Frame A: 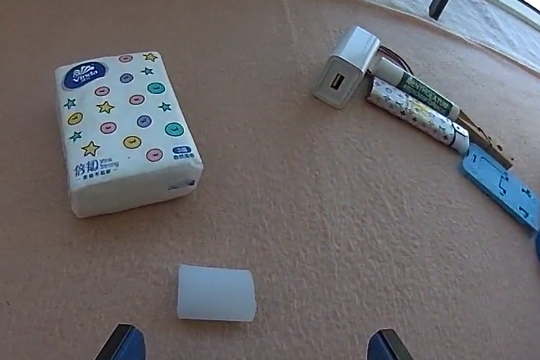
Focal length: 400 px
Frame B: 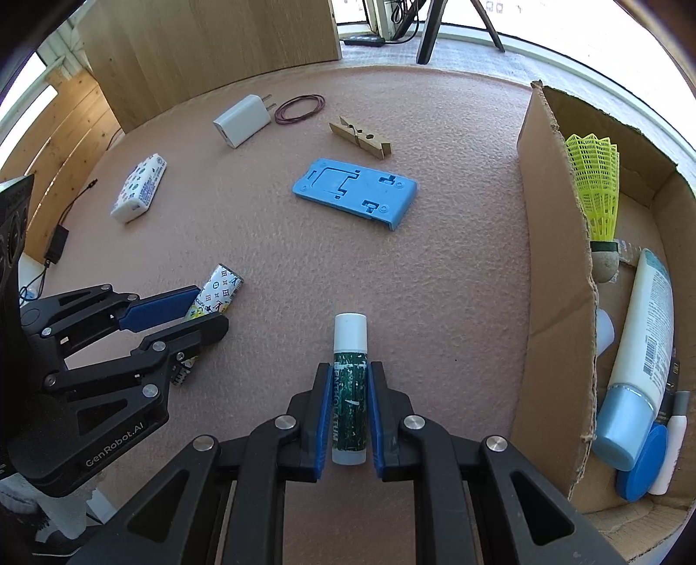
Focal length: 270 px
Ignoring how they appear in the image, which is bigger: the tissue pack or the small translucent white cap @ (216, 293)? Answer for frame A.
tissue pack
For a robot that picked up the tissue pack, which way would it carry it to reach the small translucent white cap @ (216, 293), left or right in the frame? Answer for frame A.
right
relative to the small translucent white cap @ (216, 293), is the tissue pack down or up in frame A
up
